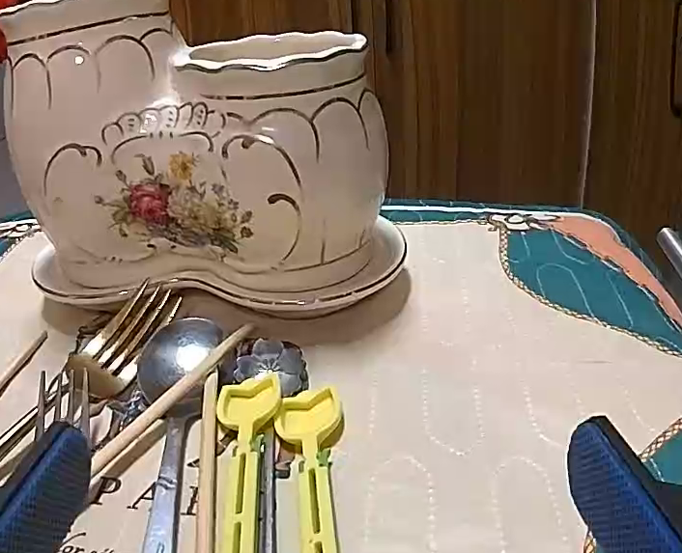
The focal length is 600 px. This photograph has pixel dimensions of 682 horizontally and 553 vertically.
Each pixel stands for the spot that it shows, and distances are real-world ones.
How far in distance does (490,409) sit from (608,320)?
0.267ft

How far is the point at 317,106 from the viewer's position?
213 mm

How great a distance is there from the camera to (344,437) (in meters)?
0.20

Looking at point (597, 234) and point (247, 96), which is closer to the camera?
point (247, 96)

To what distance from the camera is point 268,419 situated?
0.20 metres

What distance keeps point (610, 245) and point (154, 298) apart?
0.24 meters

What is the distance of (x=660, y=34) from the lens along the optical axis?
0.63 m

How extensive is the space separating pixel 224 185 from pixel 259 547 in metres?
0.13

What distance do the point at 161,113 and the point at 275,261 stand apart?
75 mm

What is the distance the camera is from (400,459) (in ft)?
0.61

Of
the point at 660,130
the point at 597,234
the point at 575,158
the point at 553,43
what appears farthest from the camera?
the point at 575,158

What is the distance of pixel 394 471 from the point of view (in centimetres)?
18.2

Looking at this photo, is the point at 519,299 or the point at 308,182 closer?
the point at 308,182

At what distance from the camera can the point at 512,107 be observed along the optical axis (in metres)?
1.05

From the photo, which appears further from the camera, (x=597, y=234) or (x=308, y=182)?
(x=597, y=234)

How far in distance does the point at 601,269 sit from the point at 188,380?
0.21m

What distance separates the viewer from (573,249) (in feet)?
1.00

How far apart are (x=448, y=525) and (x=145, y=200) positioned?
170 mm

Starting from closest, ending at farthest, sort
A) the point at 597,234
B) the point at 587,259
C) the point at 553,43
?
1. the point at 587,259
2. the point at 597,234
3. the point at 553,43

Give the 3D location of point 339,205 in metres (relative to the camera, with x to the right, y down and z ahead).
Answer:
(-0.001, -0.028, 0.230)

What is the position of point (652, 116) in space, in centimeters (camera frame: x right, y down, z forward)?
(41.5, -21.0, 69.2)

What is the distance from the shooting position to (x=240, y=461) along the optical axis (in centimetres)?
18.1

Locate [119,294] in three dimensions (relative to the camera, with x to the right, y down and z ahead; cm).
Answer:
(-9.9, 0.8, 25.3)
